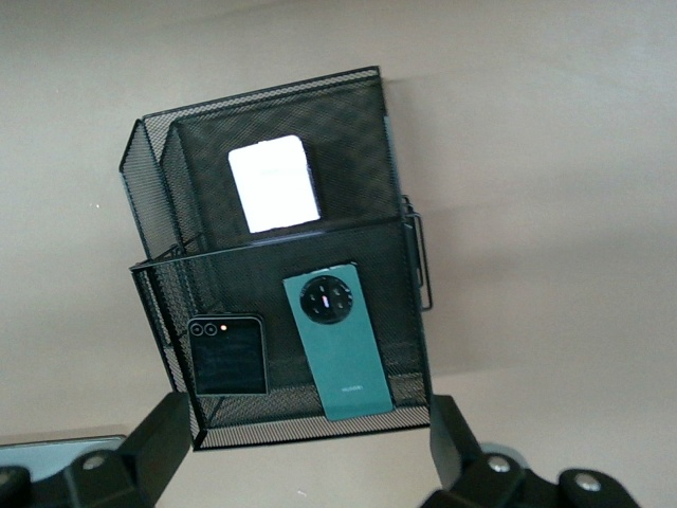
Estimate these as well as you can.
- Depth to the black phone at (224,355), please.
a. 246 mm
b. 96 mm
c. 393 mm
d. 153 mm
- c
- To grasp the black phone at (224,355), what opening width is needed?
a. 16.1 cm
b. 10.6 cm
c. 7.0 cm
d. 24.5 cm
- c
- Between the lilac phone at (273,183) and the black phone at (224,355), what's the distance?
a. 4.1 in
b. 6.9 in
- b
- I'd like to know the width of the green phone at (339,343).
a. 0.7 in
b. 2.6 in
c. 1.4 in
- b
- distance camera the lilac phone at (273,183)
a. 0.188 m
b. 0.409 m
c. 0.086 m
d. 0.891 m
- b
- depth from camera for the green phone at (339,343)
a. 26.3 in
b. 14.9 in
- b
